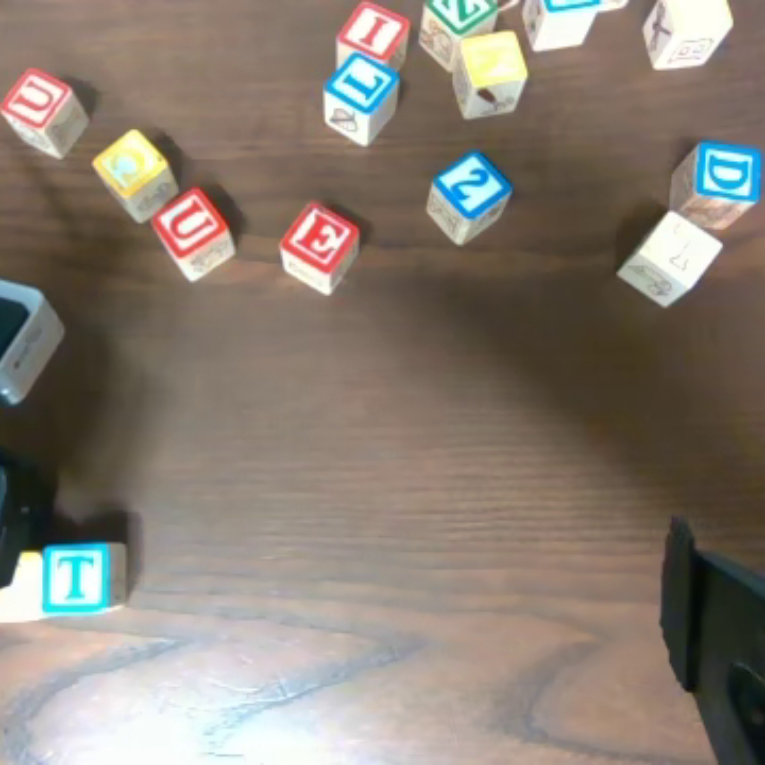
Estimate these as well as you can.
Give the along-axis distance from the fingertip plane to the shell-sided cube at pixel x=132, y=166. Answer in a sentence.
The remaining forward travel before the fingers are even with the shell-sided cube at pixel x=132, y=166 is 299 millimeters.
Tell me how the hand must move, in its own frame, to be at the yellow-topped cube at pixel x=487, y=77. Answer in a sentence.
Using the gripper's own axes, the move from the fingertips to the yellow-topped cube at pixel x=487, y=77 is 95 millimeters right, 66 millimeters up and 325 millimeters forward.
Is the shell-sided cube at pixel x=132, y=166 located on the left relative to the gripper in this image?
Yes
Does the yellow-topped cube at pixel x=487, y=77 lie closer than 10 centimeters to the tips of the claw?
No
